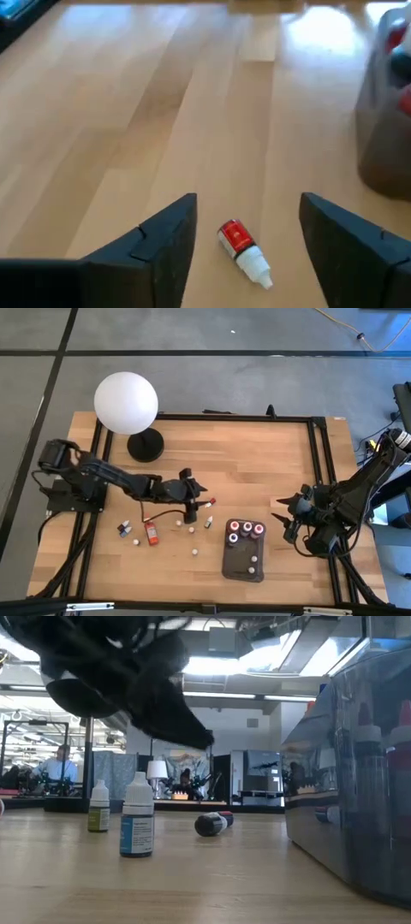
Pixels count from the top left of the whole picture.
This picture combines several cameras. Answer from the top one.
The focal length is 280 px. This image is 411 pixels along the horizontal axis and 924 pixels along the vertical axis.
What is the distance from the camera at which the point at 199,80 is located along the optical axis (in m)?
0.319

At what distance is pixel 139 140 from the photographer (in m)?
0.269

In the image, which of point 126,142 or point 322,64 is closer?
point 126,142

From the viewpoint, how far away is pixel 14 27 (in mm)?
418

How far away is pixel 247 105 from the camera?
288mm

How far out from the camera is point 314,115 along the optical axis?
0.883ft

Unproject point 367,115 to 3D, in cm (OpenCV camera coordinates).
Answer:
(13.0, -3.0, 21.6)

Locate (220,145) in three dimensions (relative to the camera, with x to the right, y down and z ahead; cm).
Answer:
(1.4, -0.7, 25.6)

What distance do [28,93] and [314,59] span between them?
0.340 meters

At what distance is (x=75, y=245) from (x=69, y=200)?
0.042 m

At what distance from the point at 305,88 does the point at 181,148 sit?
150mm

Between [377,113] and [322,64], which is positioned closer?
[377,113]

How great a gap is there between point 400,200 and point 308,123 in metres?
0.101

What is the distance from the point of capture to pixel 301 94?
0.952ft

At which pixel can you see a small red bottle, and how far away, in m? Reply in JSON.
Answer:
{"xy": [242, 248], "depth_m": 0.181}

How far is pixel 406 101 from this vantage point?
15.9 centimetres

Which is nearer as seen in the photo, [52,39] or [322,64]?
[322,64]

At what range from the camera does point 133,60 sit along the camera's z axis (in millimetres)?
356
